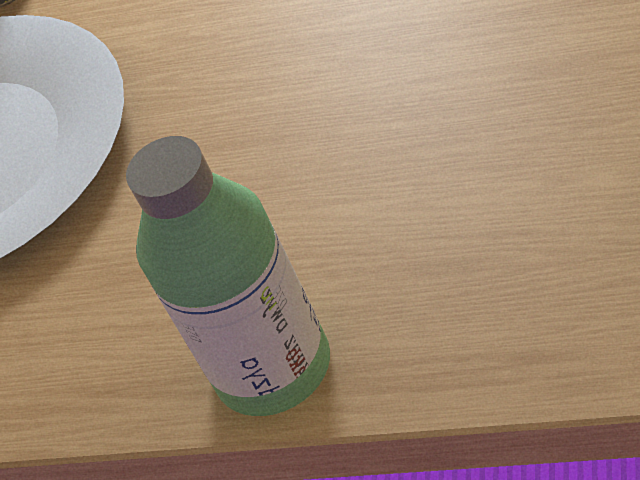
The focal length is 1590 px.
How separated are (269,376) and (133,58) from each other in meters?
0.259

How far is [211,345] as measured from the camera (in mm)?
635

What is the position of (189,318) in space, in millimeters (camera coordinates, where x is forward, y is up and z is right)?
(623, -31, -51)

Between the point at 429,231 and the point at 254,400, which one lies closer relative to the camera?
the point at 254,400

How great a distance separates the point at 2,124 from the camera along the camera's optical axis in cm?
83.5

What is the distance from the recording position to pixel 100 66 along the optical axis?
82.7 cm

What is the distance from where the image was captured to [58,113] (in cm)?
82.7

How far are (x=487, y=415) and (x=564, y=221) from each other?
0.102 m

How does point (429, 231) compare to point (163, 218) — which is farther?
point (429, 231)

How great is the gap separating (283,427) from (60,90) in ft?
0.854

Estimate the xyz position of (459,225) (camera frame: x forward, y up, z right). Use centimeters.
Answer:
(70.7, 0.6, 6.2)

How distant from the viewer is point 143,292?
2.415ft

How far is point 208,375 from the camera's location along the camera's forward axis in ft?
2.173

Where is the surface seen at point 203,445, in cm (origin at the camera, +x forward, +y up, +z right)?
(67.1, -8.7, -4.9)

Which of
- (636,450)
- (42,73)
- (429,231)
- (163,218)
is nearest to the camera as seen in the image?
(163,218)

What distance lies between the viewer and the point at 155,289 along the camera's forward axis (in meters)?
0.622

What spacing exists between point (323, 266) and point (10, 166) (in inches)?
7.63

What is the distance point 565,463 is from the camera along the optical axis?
53.39 inches

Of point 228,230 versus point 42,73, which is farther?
point 42,73

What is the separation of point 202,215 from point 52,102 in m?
0.265

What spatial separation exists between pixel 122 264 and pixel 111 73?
0.119m

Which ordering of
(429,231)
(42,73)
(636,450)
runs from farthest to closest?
(42,73), (429,231), (636,450)

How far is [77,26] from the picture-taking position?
2.794 feet
